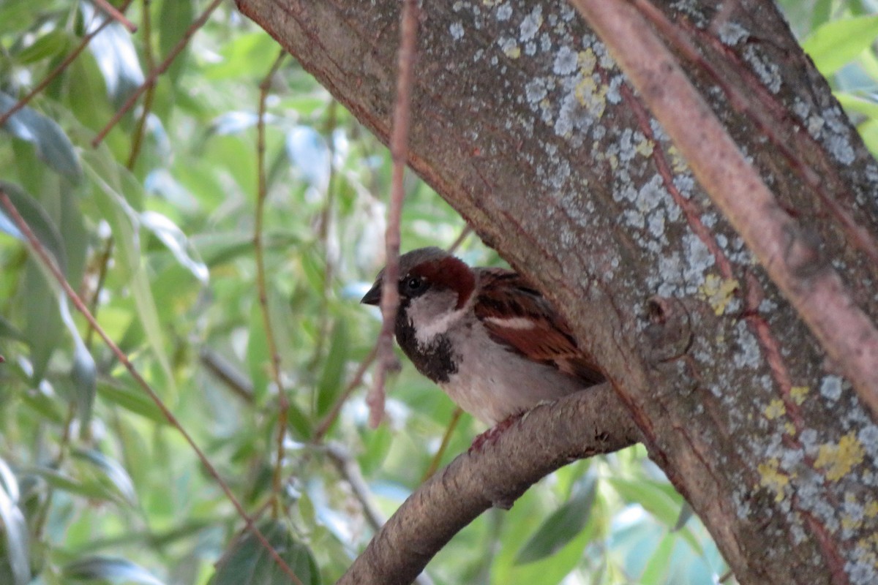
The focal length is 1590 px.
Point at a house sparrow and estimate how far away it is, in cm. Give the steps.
Position in the image: (483, 335)
Endpoints: (380, 272), (575, 391)
Size in the image = √((575 − 380)² + (391 − 272)²) = 228 px
True size ≈ 10.5 cm
Depth = focal length × true size ÷ size in the image = 1590 × 10.5 ÷ 228 = 73.2 cm
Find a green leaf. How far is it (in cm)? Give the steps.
Position in the image: (128, 251)
Endpoints: (98, 154), (172, 395)
Size in the image = √((172 − 98)² + (395 − 154)²) = 252 px
True size ≈ 10.8 cm
Depth = focal length × true size ÷ size in the image = 1590 × 10.8 ÷ 252 = 68.1 cm
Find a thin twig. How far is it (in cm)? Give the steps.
Position in the image: (263, 281)
Endpoints: (277, 515), (281, 49)
Size in the image = √((281 − 277)² + (515 − 49)²) = 466 px
True size ≈ 21.6 cm
Depth = focal length × true size ÷ size in the image = 1590 × 21.6 ÷ 466 = 73.7 cm
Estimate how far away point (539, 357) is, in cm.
71.2
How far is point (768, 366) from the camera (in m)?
0.494
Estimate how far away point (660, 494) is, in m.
0.704
